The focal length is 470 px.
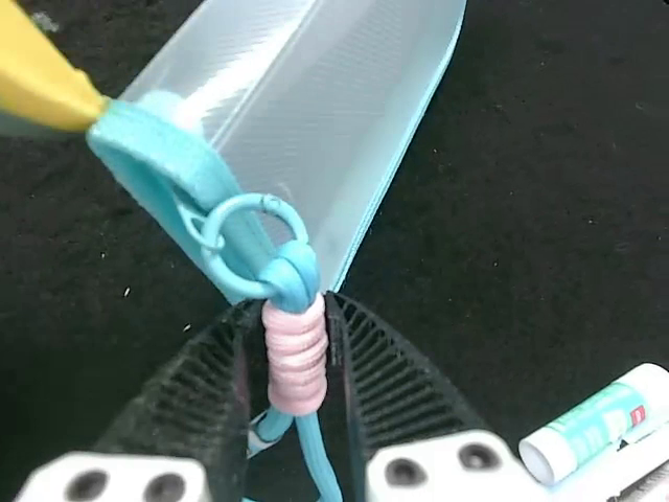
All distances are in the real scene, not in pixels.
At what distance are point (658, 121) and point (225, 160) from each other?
1.052ft

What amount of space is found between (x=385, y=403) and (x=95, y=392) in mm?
137

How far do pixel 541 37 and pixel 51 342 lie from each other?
33.1cm

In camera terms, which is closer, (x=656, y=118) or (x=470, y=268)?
(x=470, y=268)

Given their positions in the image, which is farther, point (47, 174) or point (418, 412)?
point (47, 174)

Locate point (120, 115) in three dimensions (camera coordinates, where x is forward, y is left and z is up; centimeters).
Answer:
(10.5, 4.6, 2.9)

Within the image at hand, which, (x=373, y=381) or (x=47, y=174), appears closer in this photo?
(x=373, y=381)

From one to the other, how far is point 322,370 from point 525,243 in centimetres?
17.0

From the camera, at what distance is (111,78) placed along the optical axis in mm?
227

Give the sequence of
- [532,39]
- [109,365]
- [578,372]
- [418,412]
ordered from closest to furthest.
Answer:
[418,412] → [109,365] → [578,372] → [532,39]

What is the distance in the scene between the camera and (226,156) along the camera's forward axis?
11.9 cm

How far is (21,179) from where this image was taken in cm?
19.9

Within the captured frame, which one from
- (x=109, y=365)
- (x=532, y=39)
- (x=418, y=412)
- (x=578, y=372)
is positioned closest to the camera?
(x=418, y=412)

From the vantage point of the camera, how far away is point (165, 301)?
0.20 metres

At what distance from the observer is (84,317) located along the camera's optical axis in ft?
0.62

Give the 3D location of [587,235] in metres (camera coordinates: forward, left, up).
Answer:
(0.268, -0.146, 0.007)

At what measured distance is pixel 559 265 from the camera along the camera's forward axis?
0.26 m

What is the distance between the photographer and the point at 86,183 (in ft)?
0.67

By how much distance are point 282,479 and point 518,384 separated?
0.12 meters

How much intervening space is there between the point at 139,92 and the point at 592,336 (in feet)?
0.79

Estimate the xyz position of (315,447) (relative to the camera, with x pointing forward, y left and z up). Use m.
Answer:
(0.146, 0.004, -0.061)

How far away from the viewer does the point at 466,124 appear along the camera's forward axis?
27.2 cm

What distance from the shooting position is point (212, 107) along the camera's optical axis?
11.5cm
